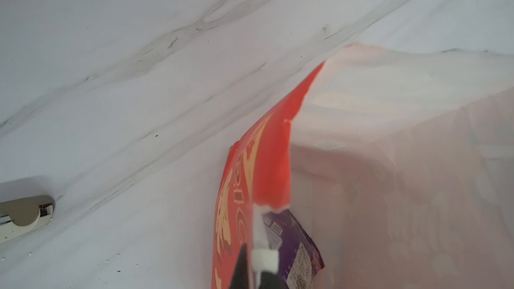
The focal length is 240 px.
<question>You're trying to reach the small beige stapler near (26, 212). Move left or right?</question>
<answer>It's left for the small beige stapler near (26, 212).</answer>
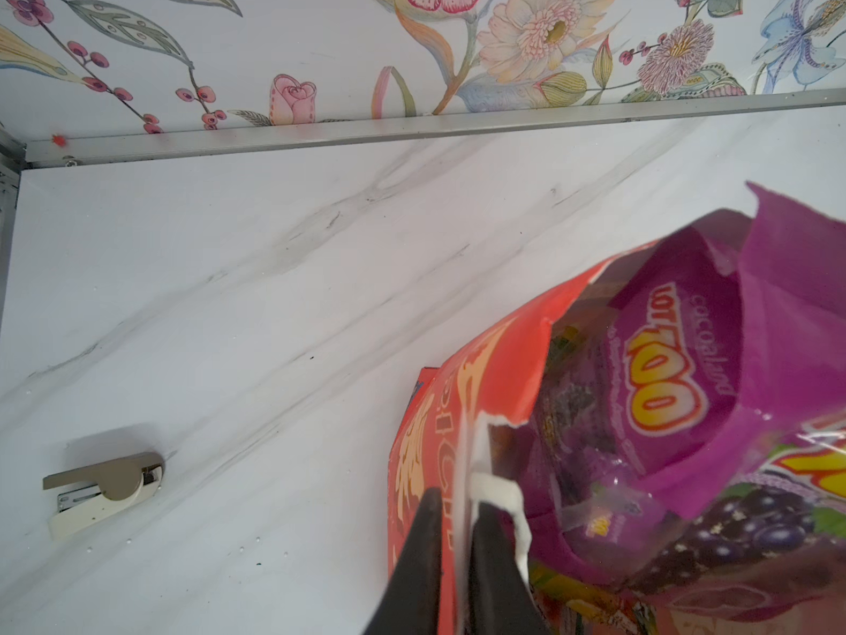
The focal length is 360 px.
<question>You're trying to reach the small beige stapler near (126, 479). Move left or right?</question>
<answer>It's left for the small beige stapler near (126, 479).</answer>
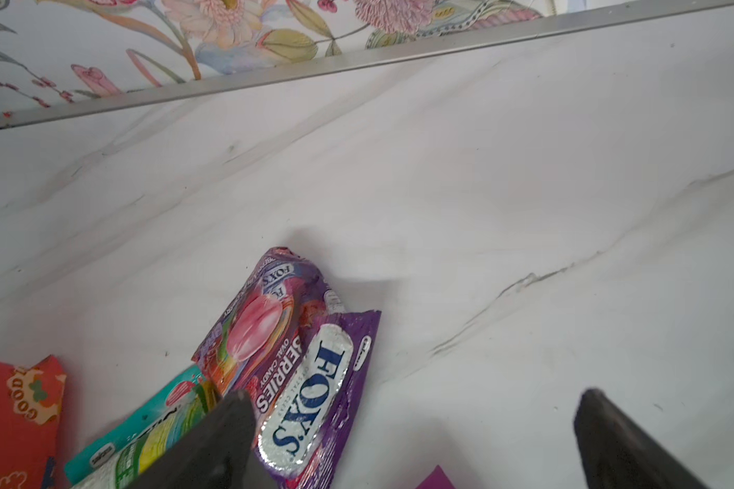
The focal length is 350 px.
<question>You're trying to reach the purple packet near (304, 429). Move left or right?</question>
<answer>It's left for the purple packet near (304, 429).</answer>
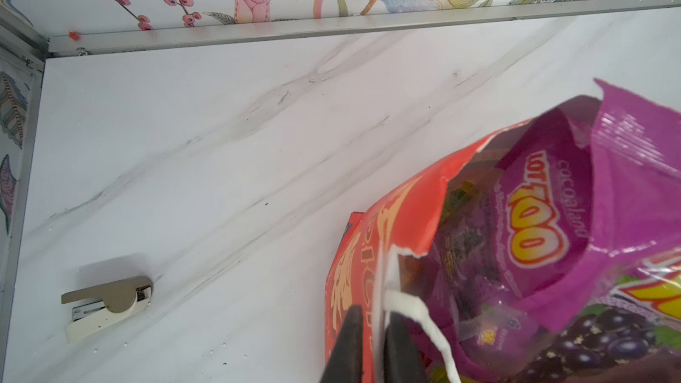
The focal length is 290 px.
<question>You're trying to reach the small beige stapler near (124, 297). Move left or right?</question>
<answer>It's left for the small beige stapler near (124, 297).</answer>
